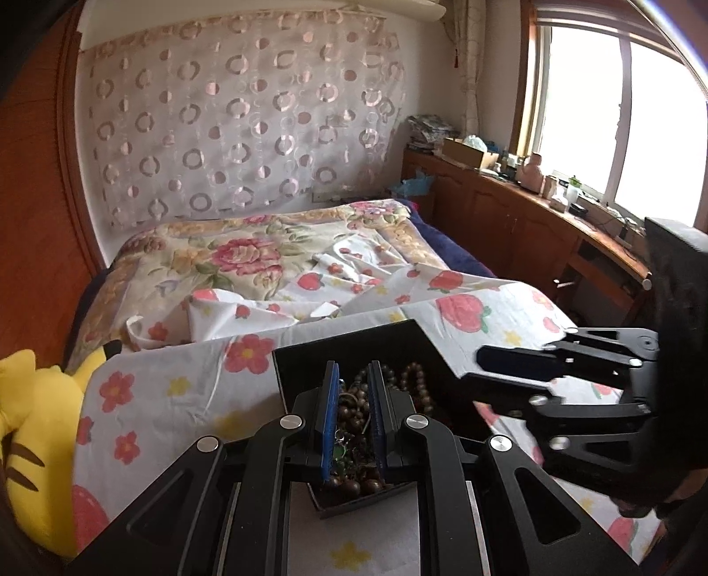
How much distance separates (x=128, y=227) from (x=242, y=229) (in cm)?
121.2

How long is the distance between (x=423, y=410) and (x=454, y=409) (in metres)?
0.03

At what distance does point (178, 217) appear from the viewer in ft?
5.21

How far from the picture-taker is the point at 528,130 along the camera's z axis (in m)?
1.34

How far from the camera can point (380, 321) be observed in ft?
1.04

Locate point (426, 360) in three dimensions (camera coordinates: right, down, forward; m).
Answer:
(0.063, 0.051, 0.227)

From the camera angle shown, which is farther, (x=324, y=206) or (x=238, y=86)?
(x=324, y=206)

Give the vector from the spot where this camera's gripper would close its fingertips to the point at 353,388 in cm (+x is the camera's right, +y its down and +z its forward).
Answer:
(0.0, 4.0, 9.6)

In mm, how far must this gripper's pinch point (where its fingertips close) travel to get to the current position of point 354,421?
91

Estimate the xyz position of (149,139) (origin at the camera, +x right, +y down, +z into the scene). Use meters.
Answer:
(-1.327, -1.052, 1.154)

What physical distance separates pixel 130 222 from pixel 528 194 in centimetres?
257.7

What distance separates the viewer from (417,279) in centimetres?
61.9

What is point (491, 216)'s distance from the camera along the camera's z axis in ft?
4.54

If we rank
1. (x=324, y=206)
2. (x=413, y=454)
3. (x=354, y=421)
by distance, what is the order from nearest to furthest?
(x=413, y=454), (x=354, y=421), (x=324, y=206)

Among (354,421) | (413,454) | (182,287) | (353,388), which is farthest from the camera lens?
(182,287)

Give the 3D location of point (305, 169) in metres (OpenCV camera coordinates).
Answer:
(-0.342, -0.950, 1.785)

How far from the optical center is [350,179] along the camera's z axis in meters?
1.93

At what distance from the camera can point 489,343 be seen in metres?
0.30

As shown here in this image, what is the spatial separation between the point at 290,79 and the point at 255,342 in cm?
184.5

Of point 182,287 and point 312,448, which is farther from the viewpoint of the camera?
point 182,287

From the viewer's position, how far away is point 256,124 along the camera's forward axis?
56.70 inches

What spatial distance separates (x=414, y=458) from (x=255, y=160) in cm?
195.8

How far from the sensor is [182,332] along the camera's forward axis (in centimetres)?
53.3

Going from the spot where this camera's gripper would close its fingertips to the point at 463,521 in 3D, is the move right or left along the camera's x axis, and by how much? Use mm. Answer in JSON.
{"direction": "right", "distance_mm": 24}

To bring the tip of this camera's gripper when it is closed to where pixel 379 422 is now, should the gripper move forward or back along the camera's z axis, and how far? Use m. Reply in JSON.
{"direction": "back", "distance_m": 0.048}

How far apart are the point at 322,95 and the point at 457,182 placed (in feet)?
3.57
